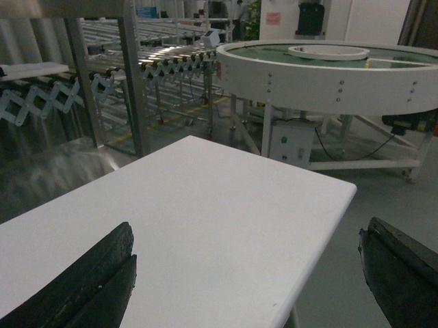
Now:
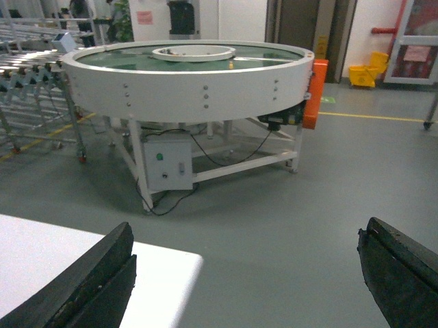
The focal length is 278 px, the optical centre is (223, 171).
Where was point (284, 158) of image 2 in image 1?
[403, 165]
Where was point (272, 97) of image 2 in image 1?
[407, 98]
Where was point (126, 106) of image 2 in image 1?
[266, 92]
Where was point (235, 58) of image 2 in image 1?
[368, 59]
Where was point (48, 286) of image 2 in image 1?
on the gripper
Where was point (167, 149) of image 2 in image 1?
[292, 134]
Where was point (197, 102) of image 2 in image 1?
[331, 95]
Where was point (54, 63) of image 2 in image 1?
[205, 54]
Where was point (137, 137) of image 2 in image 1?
[269, 120]
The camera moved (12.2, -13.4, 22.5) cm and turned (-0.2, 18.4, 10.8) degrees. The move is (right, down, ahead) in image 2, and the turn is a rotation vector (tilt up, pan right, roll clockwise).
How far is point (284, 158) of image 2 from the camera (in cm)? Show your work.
Match in image 1: (403, 165)
Lens distortion: small
Without the rotation = (403, 165) rotated by (0.2, -18.4, -10.8) degrees = (292, 143)
Parallax in y = 143 - 158 = -15 px
Pixels from centre = 143 - 171 = -28 px
Depth = (focal length * move down - pixels from centre * move ahead) / parallax = (278 * (-13.4) - (-28) * 22.5) / (-15) = (-3725.2 - (-630)) / (-15) = -3095.2 / (-15) = 206.3 cm
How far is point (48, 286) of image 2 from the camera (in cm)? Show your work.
Match in image 1: it moves with the camera, so can't triangulate
Depth: about 6.9 cm
